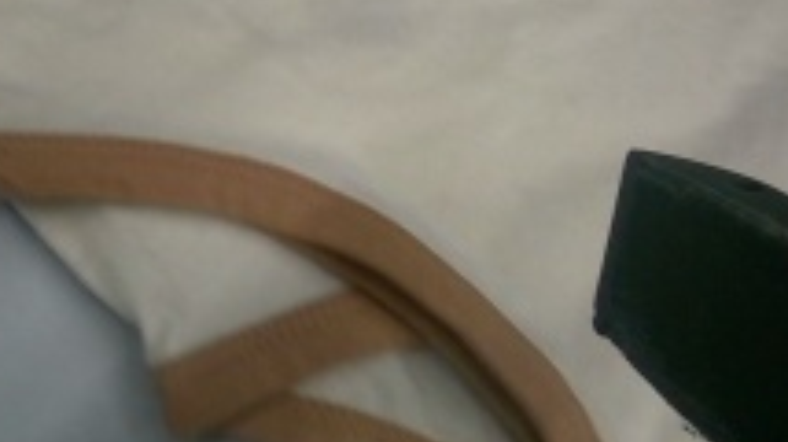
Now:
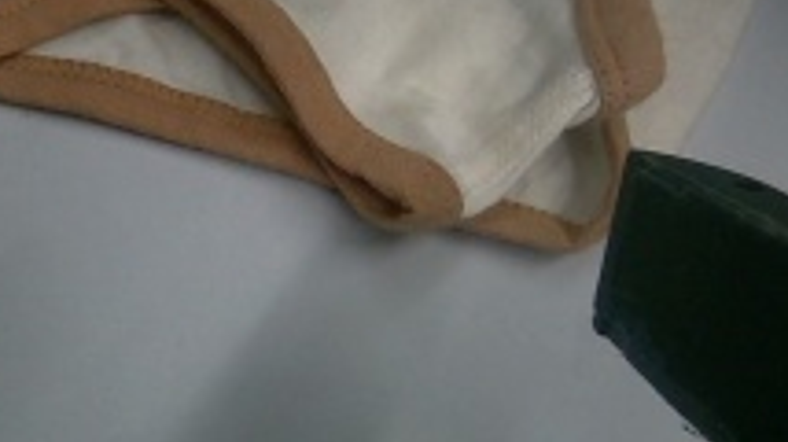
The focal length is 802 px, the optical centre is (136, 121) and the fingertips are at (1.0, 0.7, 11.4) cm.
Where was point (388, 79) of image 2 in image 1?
out of view
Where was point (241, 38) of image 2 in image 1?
[509, 397]
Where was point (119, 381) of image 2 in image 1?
out of view
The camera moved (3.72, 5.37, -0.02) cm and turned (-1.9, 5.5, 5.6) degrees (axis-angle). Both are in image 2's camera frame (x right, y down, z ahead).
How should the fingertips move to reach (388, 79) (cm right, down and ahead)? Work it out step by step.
Same point in image 1: out of view, so can't triangulate
Depth ~ 15.7 cm
Right of the camera = (x - centre x) * depth / focal length = (388 - 136) * 15.7 / 802 = 4.9 cm
Down from the camera = (y - centre y) * depth / focal length = (79 - 121) * 15.7 / 802 = -0.8 cm
From the fingertips = (right, down, depth) - fingertips = (4.9, -0.8, 15.7) - (1.0, 0.7, 11.4) = (3.9, -1.5, 4.3) cm
Between the fingers? no
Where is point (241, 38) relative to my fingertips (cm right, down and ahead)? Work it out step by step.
Same point in image 1: (509, 397)
Lens distortion: small
Corrected for the turn = (509, 397) rotated by (1.9, -5.5, -5.6) degrees = (438, 325)
Parallax in y = 325 - 38 = 287 px
Pixels from centre = 325 - 121 = 204 px
Depth = (focal length * move down - pixels from centre * move ahead) / parallax = (802 * 5.37 - 204 * (-0.02)) / 287 = (4306.74 - (-4.08)) / 287 = 4310.82 / 287 = 15.0 cm
Right of the camera = (x - centre x) * depth / focal length = (241 - 136) * 15.0 / 802 = 2.0 cm
Down from the camera = (y - centre y) * depth / focal length = (38 - 121) * 15.0 / 802 = -1.6 cm
From the fingertips = (right, down, depth) - fingertips = (2.0, -1.6, 15.0) - (1.0, 0.7, 11.4) = (1.0, -2.3, 3.6) cm
Between the fingers? no
